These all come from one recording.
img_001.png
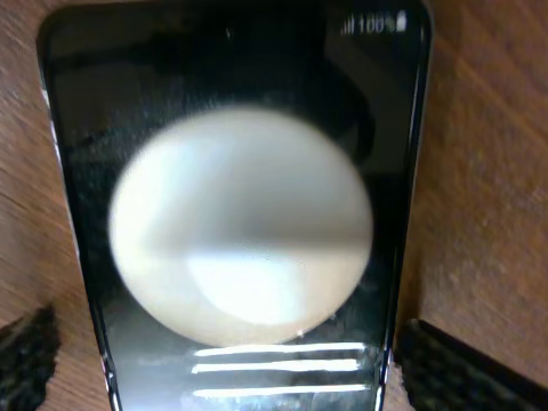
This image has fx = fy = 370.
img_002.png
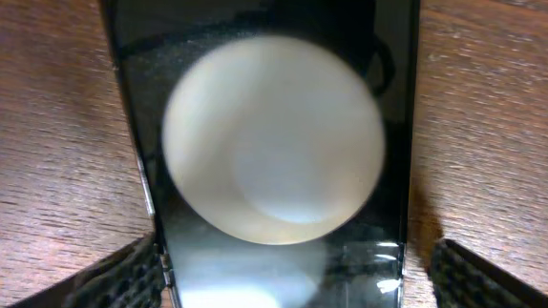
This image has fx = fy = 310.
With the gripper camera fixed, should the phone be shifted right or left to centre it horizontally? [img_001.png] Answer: right
